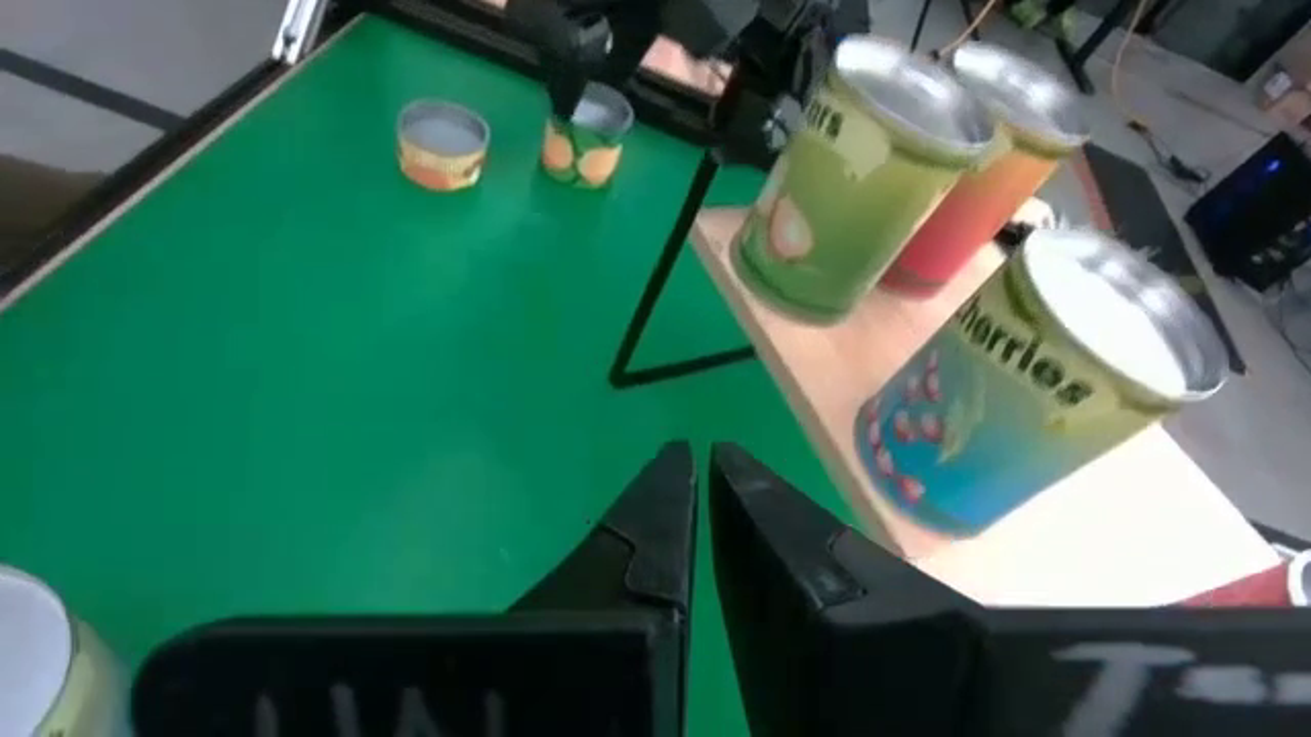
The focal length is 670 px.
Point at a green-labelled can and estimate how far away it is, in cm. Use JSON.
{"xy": [890, 140], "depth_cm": 23.1}
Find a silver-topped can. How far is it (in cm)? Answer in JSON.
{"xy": [1072, 355], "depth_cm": 18.5}
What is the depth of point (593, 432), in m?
0.41
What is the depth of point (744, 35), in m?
0.56
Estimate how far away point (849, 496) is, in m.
0.26
